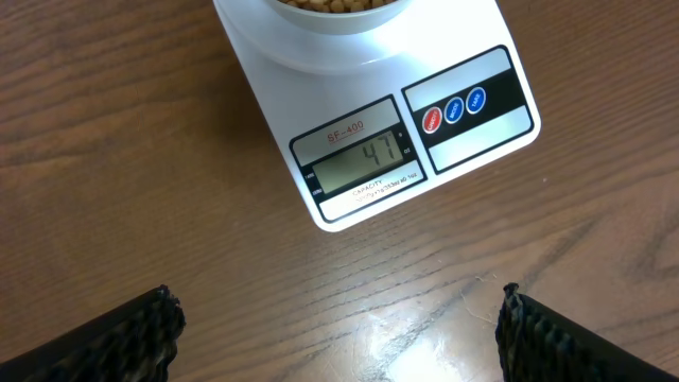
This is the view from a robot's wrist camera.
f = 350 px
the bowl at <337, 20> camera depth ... 144 mm
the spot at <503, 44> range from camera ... 201 mm
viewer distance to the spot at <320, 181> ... 205 mm
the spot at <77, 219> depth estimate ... 221 mm
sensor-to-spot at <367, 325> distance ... 224 mm
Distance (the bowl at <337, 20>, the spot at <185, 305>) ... 193 mm
